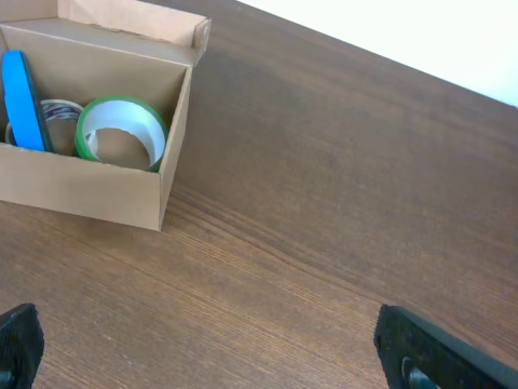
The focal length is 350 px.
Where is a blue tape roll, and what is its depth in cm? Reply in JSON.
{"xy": [24, 108], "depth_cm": 31.1}
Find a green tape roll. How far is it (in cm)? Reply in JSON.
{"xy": [120, 112], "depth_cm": 36.0}
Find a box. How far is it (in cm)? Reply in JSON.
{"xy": [105, 48], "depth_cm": 33.8}
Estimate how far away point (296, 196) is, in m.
0.41
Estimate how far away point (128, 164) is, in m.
0.39
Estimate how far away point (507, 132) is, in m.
0.53
